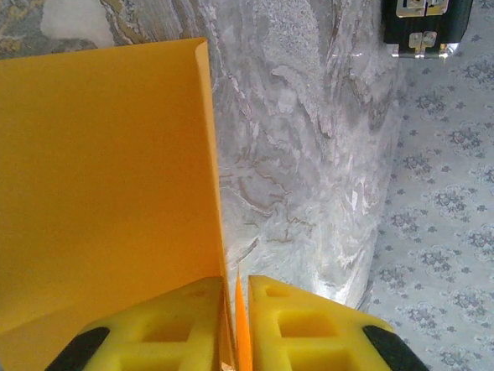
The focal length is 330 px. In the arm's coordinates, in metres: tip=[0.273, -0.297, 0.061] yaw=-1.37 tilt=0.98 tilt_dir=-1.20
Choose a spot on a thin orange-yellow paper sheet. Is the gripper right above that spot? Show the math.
Thin orange-yellow paper sheet: at (88, 206)
Where the gripper would land: (146, 254)
Error right in the picture ≈ -0.017 m
Error up in the picture ≈ 0.023 m
Picture right, in the arm's axes = (cos(yaw), sin(yaw)) = (cos(-1.37), sin(-1.37)) = (0.199, -0.980)
Picture up, in the arm's axes = (-sin(yaw), cos(yaw)) = (0.980, 0.199)
Move = error right × picture right + error up × picture up = -0.017 × (0.199, -0.980) + 0.023 × (0.980, 0.199) = (0.019, 0.021) m
Target = tip + move = (0.273, -0.297) + (0.019, 0.021) = (0.292, -0.276) m
Distance to move = √(0.019² + 0.021²) = 0.028 m
Lined up (within 0.02 m)? 0.028 ≥ 0.02, so no
